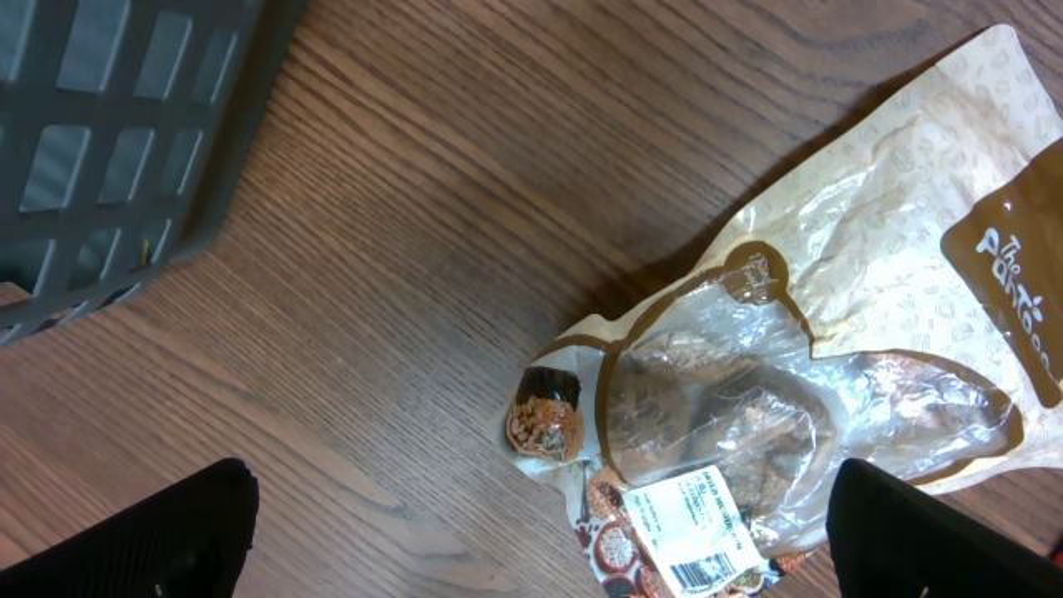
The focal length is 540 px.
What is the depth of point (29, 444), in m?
0.309
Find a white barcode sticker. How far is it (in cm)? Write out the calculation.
Pixel: (691, 532)
Edge pixels: (650, 552), (737, 510)
Apparent size = √((737 - 650)² + (552 - 510)²) = 97 px
Physical size ≈ 3.8 cm
Distance from the camera = focal length · physical size / apparent size = 540 · 3.8 / 97 = 21.2 cm
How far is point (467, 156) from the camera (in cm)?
22.4
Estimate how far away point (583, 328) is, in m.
0.206
